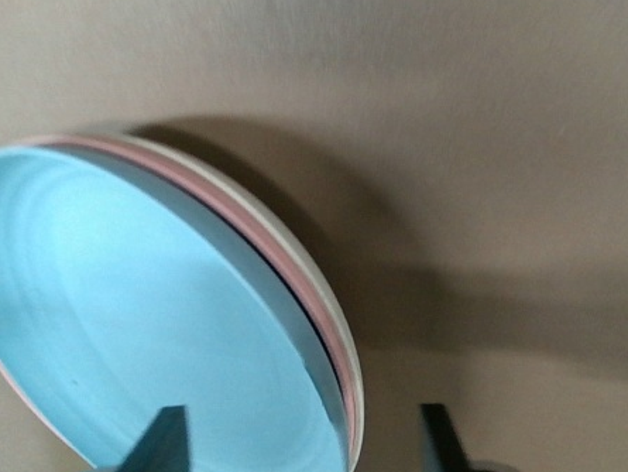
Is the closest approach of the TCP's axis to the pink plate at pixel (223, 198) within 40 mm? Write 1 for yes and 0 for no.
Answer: 0
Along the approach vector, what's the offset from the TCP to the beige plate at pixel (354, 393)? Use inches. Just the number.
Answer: 0.9
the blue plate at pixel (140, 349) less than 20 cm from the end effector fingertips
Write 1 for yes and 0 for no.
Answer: 1
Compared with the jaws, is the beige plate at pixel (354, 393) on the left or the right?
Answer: right
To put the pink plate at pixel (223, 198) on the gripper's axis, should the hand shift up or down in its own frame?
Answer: up
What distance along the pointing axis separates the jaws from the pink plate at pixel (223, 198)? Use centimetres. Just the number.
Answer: 0.9
